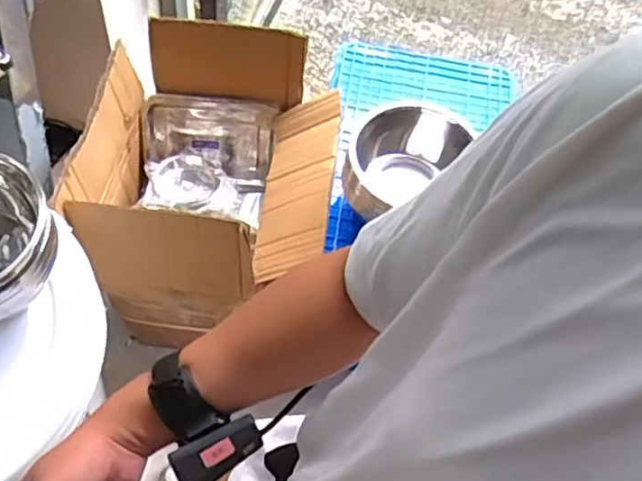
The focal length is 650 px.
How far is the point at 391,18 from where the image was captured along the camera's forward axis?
7.667 feet

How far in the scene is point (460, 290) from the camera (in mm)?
294

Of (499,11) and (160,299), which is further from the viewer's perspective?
(499,11)

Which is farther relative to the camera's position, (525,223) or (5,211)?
(5,211)

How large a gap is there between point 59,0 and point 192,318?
71.9cm

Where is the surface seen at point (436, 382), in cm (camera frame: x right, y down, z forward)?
(5.1, 6.3, 28.7)

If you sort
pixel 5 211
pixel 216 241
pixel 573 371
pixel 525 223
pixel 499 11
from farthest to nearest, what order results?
pixel 499 11 → pixel 216 241 → pixel 5 211 → pixel 525 223 → pixel 573 371

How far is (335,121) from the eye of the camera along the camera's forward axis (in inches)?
51.41

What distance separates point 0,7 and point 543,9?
6.916 ft

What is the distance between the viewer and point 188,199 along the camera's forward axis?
139.9 centimetres

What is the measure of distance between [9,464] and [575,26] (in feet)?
7.750

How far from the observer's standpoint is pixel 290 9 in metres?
2.360

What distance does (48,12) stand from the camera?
1.356 meters

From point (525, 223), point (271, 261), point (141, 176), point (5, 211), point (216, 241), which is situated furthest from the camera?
point (141, 176)

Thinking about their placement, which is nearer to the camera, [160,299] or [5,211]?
[5,211]

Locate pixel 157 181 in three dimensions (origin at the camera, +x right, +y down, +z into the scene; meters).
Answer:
(-0.351, -0.126, 1.370)

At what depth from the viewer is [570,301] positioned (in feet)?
0.781

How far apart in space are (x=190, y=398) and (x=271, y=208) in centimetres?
82.7

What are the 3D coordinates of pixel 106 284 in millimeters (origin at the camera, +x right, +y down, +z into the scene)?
(-413, 84, 1217)

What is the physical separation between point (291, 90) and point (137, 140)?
35.4 cm

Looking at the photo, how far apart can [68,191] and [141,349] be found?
0.522 metres

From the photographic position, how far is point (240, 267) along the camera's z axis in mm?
1113

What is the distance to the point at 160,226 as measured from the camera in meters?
1.081
